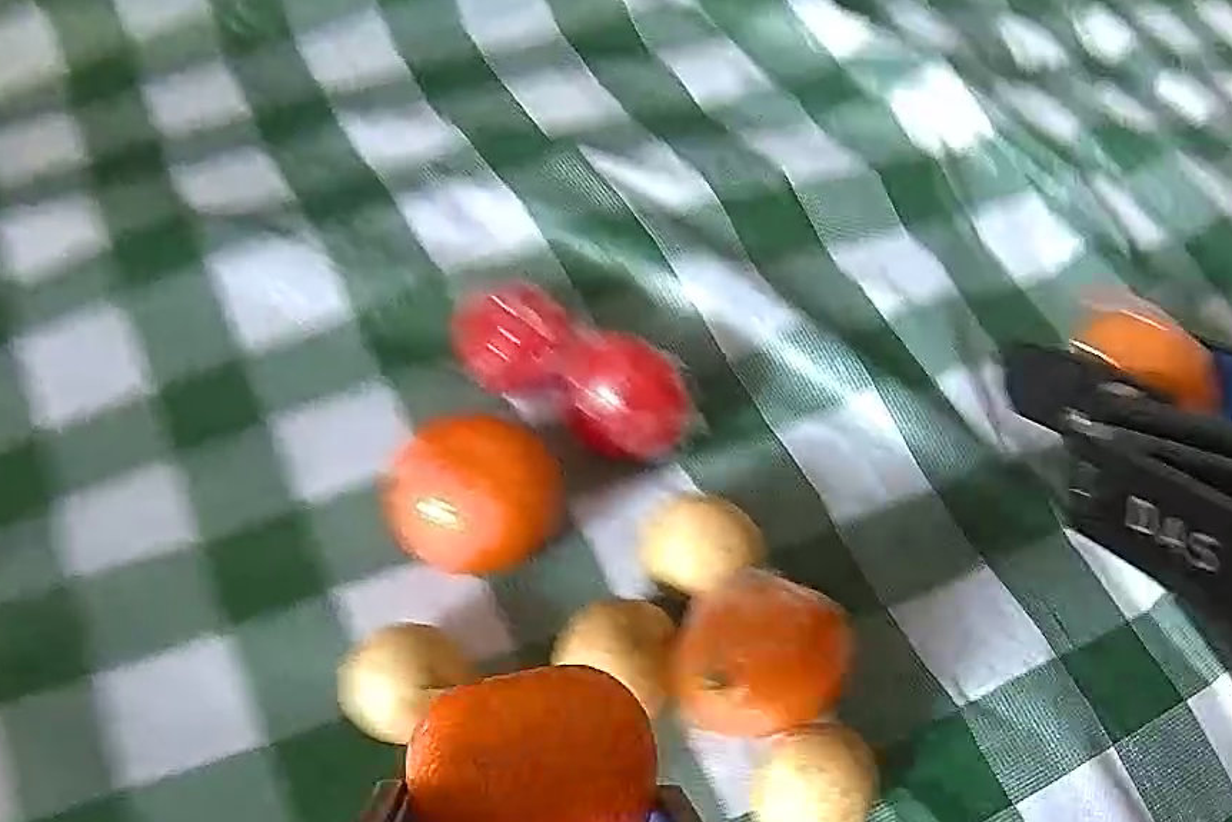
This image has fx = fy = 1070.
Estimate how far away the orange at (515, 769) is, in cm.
13.6
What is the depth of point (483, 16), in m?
0.361
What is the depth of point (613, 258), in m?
0.294
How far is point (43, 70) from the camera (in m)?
0.342
